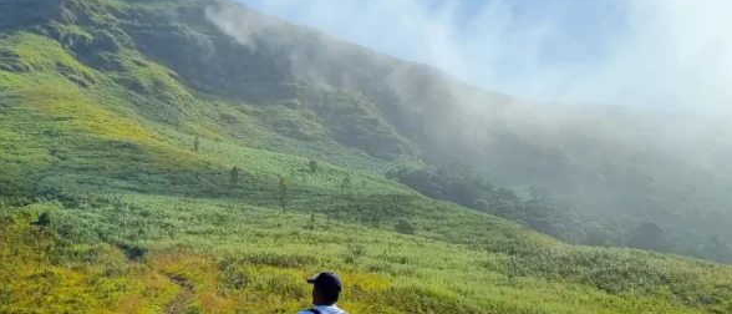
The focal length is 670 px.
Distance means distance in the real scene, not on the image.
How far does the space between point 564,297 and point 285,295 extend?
805 inches

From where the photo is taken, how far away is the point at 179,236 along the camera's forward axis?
192 feet

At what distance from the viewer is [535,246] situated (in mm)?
77251

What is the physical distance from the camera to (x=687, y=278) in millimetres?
55791

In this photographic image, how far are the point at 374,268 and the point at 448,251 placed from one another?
22.0 meters

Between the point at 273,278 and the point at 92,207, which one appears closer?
the point at 273,278

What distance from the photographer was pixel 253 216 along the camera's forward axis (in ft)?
255

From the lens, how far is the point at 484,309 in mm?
32423

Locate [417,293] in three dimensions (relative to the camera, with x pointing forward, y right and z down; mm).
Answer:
(34861, 2531, 6957)

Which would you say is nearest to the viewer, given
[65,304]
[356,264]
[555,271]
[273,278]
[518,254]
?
[65,304]

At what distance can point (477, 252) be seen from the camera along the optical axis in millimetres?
69962

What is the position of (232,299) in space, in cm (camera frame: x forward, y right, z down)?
(2806, -570, 606)

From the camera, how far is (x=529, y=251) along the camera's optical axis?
236 feet

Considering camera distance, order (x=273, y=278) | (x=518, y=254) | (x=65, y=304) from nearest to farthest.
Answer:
(x=65, y=304) < (x=273, y=278) < (x=518, y=254)

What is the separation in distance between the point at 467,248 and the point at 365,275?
33.9 meters

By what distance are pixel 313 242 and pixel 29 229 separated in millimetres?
24131

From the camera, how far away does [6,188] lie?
73705 millimetres

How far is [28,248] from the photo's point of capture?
4418 cm

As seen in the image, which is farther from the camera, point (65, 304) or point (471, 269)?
point (471, 269)

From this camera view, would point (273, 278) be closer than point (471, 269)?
Yes

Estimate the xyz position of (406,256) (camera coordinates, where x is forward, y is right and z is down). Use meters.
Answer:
(56.56, 3.19, 8.21)

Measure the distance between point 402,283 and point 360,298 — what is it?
7814 mm

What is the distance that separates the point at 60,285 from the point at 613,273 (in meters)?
42.8
